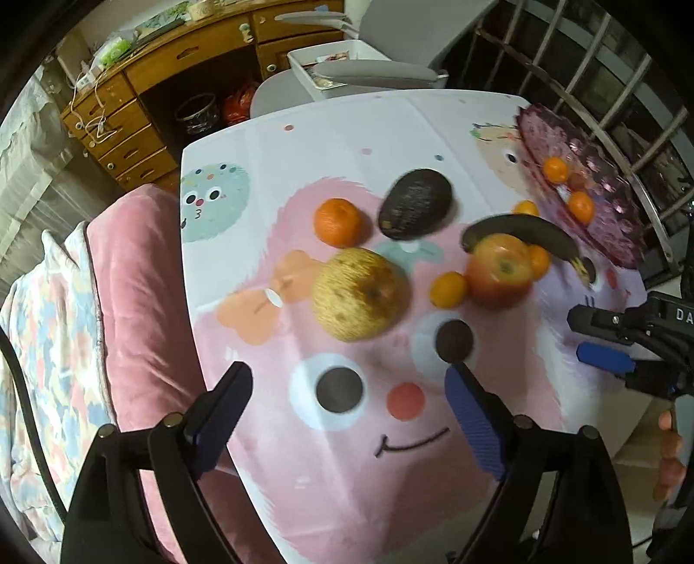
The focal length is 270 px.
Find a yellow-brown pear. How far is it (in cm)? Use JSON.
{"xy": [360, 295], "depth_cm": 17.8}
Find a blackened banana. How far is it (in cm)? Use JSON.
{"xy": [524, 234], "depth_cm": 22.2}
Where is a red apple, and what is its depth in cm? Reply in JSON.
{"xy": [499, 269], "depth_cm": 19.2}
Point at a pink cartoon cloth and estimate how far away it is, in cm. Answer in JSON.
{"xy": [390, 433], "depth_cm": 20.5}
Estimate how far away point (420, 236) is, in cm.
25.4
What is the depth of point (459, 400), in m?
0.09
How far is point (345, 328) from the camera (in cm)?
18.4
